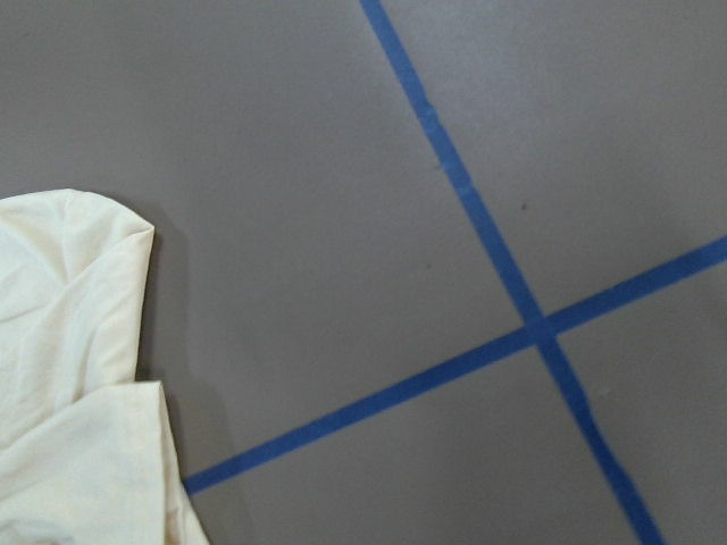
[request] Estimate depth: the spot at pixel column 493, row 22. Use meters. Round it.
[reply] 0.27m
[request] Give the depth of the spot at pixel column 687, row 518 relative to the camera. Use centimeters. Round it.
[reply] 23cm
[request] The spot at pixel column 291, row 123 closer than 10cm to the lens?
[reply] No
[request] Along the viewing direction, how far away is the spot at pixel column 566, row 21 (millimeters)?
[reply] 259mm
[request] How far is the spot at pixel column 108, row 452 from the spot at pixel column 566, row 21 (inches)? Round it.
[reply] 13in
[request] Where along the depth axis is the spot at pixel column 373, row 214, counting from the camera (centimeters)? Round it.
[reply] 28cm
